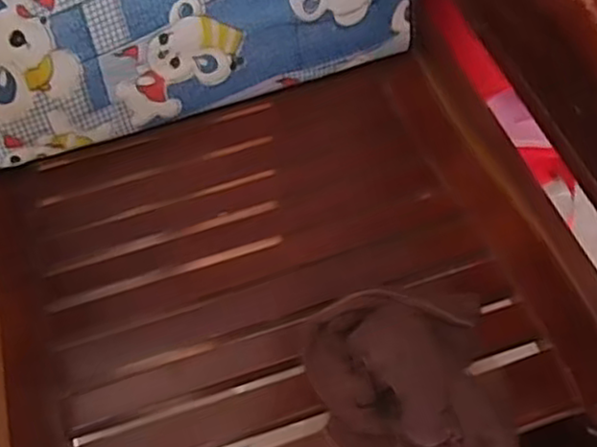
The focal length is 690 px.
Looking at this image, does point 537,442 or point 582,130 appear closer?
point 582,130

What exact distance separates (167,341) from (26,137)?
0.265 m

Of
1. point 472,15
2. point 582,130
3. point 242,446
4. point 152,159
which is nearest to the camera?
point 582,130

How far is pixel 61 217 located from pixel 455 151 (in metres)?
0.431

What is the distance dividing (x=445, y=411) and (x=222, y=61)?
431mm

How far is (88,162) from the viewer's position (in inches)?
30.29

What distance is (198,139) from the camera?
0.793 meters

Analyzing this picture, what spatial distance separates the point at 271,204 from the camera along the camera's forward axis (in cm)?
75.7

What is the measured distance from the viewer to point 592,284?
2.267 ft

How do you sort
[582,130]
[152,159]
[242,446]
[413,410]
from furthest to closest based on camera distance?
1. [242,446]
2. [152,159]
3. [582,130]
4. [413,410]

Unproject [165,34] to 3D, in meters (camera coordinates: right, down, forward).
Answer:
(-0.138, -0.196, 0.719)

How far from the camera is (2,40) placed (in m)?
0.668

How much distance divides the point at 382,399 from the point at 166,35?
426 mm

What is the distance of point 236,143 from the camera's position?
794 millimetres

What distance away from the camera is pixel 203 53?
739 mm

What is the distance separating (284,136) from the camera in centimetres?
79.7

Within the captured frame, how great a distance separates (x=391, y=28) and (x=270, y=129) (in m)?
0.178

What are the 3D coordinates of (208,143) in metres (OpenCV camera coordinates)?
(-0.103, -0.092, 0.792)

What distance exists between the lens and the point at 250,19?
0.739 meters

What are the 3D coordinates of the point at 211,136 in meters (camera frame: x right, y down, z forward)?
(-0.100, -0.100, 0.796)

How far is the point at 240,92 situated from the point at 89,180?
0.195 metres

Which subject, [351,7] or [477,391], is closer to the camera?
[477,391]
